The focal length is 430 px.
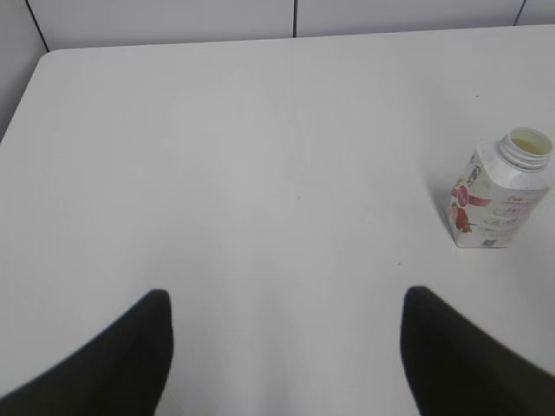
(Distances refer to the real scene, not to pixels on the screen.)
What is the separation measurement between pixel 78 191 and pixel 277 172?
0.522ft

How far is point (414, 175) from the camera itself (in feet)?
1.13

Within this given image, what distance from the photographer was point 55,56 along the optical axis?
48.5cm

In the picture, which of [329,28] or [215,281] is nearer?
[215,281]

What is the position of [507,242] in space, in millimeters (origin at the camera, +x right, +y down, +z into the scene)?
(158, 33, 296)

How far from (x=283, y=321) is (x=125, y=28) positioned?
0.43m

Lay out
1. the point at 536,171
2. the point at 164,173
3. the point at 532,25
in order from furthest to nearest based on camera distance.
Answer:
the point at 532,25
the point at 164,173
the point at 536,171

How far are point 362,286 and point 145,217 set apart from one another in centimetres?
16.8

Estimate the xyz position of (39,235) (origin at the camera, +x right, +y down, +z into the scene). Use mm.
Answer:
(-172, 30, 312)

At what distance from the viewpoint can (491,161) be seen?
25.6 cm

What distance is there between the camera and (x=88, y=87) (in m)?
0.45

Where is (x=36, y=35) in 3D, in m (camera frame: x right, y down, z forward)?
(-0.284, -0.187, 0.508)

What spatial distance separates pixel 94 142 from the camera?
381 millimetres

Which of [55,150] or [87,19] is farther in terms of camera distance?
[87,19]

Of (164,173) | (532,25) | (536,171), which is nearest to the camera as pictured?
(536,171)

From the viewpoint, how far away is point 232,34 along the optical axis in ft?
1.77

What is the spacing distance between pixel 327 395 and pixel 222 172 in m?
0.19

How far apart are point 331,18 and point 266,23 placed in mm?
80

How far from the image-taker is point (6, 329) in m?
0.26

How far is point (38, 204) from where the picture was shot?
33.1 cm

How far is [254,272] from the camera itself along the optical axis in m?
0.29

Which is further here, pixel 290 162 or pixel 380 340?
pixel 290 162

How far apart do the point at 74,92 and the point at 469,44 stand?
16.99 inches
